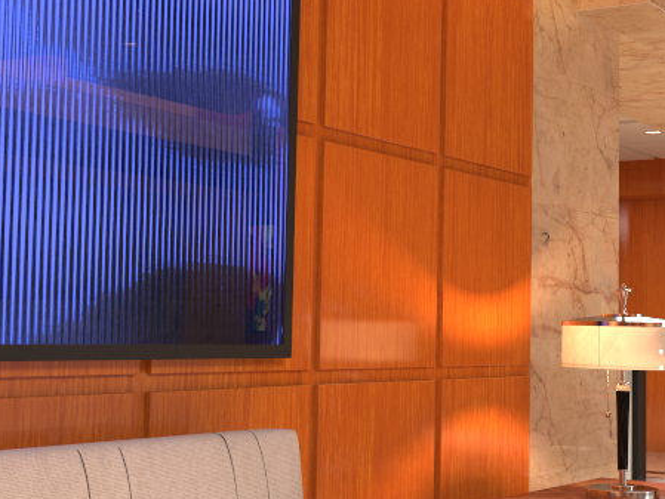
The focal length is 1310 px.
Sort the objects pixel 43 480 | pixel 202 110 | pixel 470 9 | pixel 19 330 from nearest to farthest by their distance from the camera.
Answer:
1. pixel 43 480
2. pixel 19 330
3. pixel 202 110
4. pixel 470 9

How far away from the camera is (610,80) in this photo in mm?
6449

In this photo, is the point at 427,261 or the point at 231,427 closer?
the point at 231,427

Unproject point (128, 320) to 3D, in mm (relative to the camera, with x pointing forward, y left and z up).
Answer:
(3474, 537, -186)

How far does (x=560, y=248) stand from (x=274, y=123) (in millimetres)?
2296

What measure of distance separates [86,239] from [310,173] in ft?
3.53

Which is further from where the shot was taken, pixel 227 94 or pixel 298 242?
pixel 298 242

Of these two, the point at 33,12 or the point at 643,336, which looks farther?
the point at 643,336

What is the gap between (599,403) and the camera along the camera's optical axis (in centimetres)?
625

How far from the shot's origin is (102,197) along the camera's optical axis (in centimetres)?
340

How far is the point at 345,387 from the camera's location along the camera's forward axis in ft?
14.4

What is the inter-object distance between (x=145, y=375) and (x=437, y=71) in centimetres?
189

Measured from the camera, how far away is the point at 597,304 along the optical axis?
626 cm

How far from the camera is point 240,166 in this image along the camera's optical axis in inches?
152

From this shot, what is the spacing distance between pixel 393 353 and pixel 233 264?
3.31 feet

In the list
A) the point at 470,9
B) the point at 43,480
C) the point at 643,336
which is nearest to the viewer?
the point at 43,480

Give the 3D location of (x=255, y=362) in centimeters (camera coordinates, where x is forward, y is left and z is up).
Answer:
(400, 23, -34)

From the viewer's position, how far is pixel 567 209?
6.00 metres

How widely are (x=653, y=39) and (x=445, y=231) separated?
7.62 ft

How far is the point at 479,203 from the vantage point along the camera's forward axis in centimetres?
520

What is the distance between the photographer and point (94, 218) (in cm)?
337

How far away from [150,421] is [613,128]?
3589 mm

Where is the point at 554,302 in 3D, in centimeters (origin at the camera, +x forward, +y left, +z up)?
(586, -100, -24)
